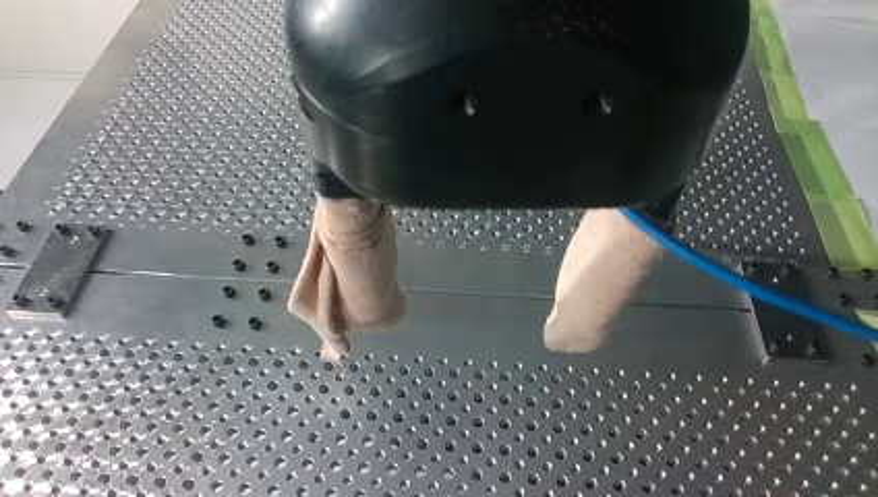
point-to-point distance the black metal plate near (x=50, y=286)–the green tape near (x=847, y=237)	715 millimetres
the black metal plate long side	95 millimetres
